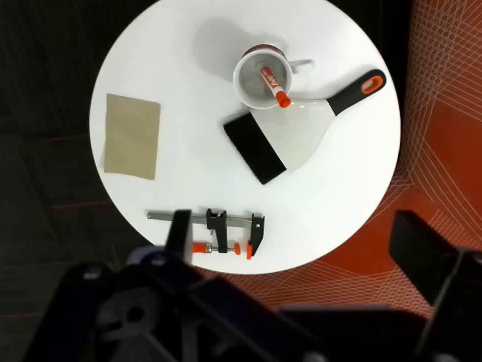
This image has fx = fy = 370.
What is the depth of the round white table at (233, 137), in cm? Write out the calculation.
Real size ≈ 59.8 cm
Opposite edges: (90, 137), (399, 137)
Apparent size = 399 - 90 = 309 px
Depth = focal length * real size / apparent size = 370 * 59.8 / 309 = 71.6 cm
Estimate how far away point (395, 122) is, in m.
0.686
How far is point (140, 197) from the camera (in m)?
0.783
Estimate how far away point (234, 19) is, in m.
0.623
